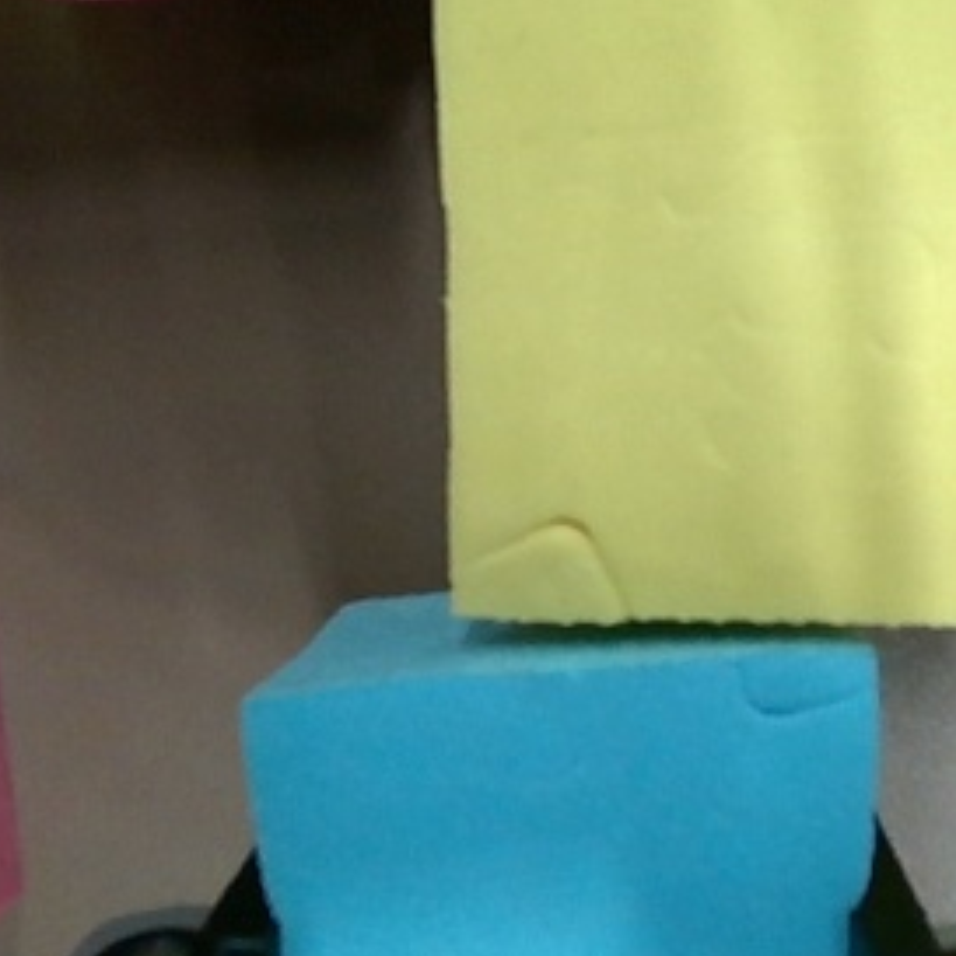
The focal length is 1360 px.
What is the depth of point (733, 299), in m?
0.121
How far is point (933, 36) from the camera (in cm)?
11.7
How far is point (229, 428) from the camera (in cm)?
18.9
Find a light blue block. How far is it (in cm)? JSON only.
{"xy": [565, 863], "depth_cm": 12.3}
